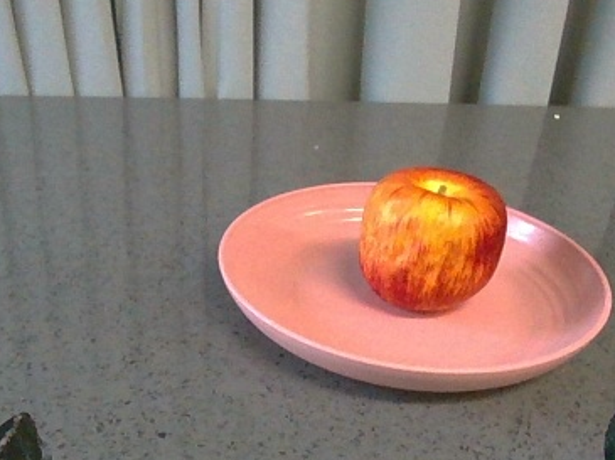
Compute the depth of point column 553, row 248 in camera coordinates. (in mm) 378 mm
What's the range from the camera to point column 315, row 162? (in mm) 563 mm
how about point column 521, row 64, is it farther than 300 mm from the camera yep
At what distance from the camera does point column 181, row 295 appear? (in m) 0.355 m
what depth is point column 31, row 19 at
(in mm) 665 mm
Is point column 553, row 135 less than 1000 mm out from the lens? yep
